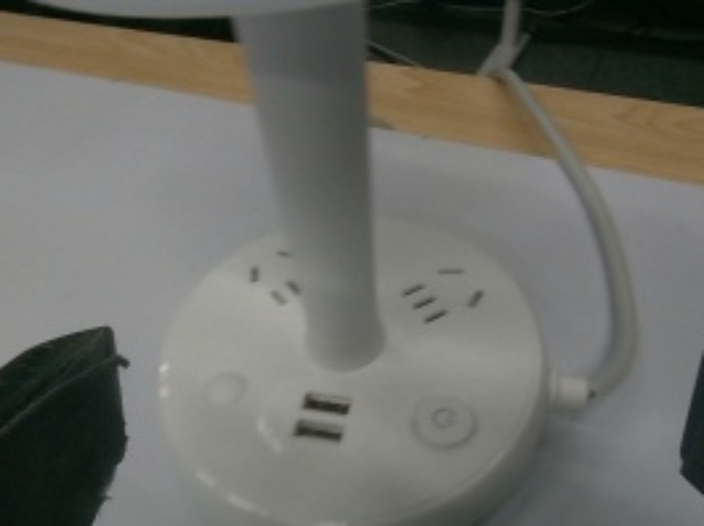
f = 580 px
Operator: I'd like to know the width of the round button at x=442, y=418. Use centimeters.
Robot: roughly 1.5 cm
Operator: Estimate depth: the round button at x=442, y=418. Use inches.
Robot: roughly 6.1 in
